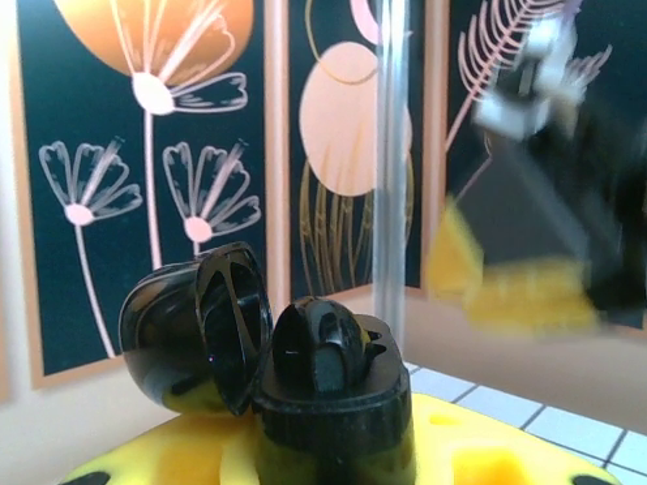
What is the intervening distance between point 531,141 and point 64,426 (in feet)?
1.826

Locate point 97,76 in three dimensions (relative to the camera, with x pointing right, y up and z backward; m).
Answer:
(-0.240, 0.176, -0.544)

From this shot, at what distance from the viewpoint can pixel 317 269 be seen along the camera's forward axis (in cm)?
83.1

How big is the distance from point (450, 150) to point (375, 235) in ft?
0.660

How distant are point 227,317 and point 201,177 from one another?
1.963ft

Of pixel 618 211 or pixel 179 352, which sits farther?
pixel 618 211

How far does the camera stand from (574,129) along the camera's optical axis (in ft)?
0.671

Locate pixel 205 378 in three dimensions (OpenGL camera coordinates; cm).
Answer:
(-1.6, -1.8, -7.0)

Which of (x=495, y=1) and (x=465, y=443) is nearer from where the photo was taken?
(x=465, y=443)

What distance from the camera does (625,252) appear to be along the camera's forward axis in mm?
200

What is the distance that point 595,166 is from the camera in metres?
0.191

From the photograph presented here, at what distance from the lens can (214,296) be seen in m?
0.077

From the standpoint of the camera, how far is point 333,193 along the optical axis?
2.754ft

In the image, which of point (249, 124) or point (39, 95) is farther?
point (249, 124)

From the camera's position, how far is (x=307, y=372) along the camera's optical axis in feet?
0.217

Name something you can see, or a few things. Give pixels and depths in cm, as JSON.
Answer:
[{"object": "black charging case", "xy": [331, 395], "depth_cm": 6.3}]

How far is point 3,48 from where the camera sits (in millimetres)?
478
